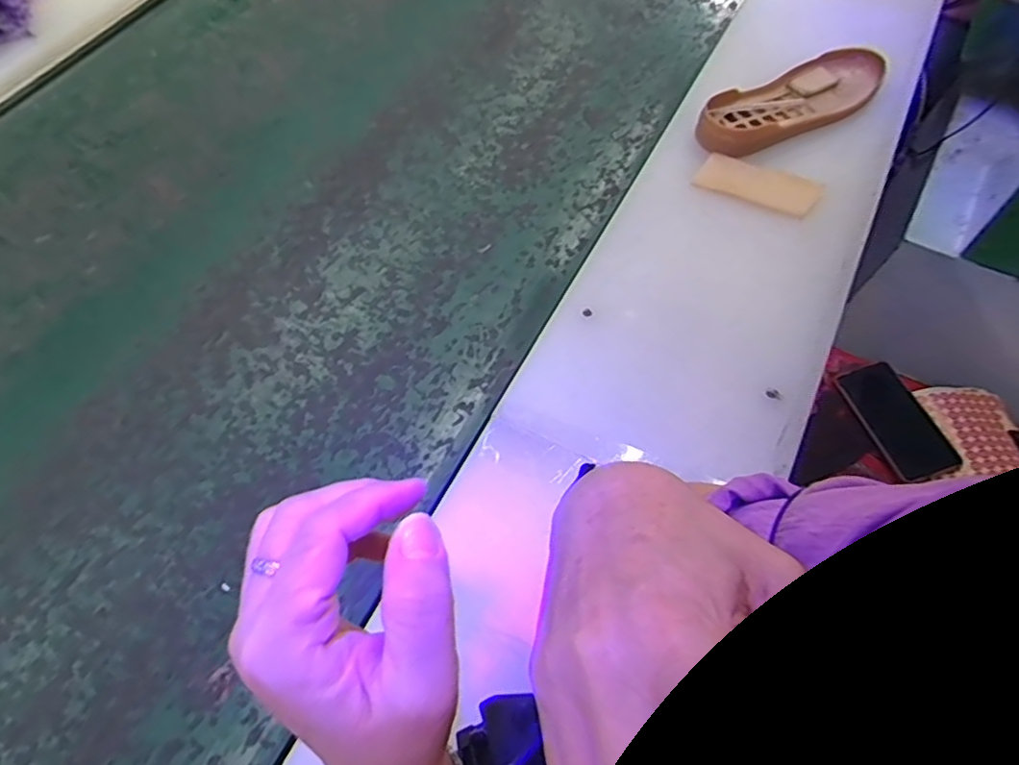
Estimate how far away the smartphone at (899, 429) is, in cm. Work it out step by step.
Edges: (855, 369), (937, 477)
Physical size across the line of sight ≈ 17.8 cm
Size in the image = √((937 - 855)² + (477 - 369)²) = 136 px
Focal length ≈ 600 px
Depth = focal length × physical size / size in the image = 600 × 17.8 / 136 = 78.5 cm
